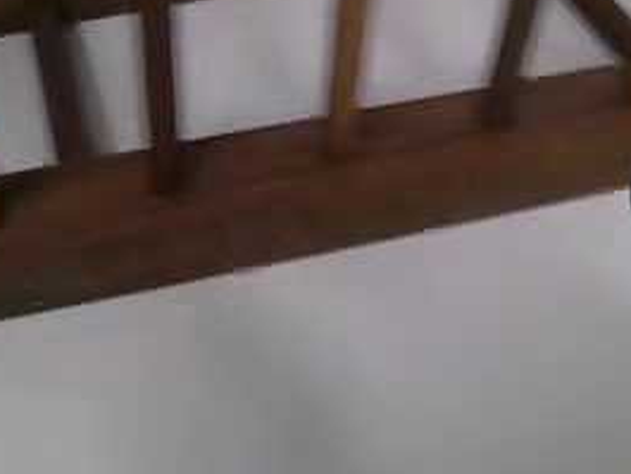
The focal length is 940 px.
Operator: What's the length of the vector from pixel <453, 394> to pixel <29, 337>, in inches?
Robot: Approximately 3.4 in.
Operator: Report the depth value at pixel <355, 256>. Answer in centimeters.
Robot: Approximately 20.9 cm.
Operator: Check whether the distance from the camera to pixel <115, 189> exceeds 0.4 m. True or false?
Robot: False.
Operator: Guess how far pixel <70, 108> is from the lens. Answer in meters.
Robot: Approximately 0.219 m.
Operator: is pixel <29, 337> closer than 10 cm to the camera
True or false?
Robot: False.
